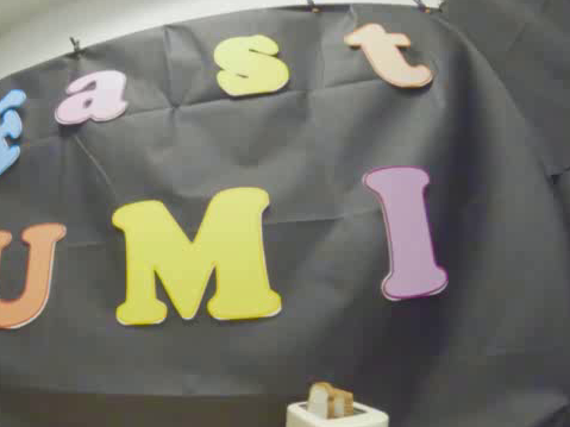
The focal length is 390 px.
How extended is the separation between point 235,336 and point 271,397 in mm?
163

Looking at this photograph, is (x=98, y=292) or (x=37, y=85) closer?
(x=98, y=292)

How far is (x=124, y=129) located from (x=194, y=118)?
193 millimetres

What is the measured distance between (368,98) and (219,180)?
1.514 feet

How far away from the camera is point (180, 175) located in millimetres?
899

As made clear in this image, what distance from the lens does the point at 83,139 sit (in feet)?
3.21

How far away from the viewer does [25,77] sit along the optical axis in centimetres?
114.6

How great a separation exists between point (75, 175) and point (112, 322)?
465 mm

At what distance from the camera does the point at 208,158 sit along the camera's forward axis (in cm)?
91.7

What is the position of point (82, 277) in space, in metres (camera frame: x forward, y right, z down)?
(0.801, -0.461, 0.159)

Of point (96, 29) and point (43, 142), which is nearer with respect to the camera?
point (43, 142)

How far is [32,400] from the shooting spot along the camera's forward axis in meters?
0.66

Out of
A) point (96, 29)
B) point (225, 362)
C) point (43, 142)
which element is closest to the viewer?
point (225, 362)

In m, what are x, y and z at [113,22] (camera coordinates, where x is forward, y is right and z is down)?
(1.645, -0.692, -1.143)

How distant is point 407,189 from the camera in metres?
0.85

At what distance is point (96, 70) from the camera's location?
1115 mm

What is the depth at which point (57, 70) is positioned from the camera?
3.745 ft

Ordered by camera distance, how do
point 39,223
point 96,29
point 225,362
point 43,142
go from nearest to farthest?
point 225,362
point 39,223
point 43,142
point 96,29

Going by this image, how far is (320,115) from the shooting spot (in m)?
0.95

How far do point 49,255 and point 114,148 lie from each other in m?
0.36

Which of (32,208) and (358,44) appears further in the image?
(358,44)

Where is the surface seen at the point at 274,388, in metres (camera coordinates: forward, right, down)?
(0.711, -0.001, 0.381)

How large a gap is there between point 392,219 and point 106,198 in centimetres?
66.2
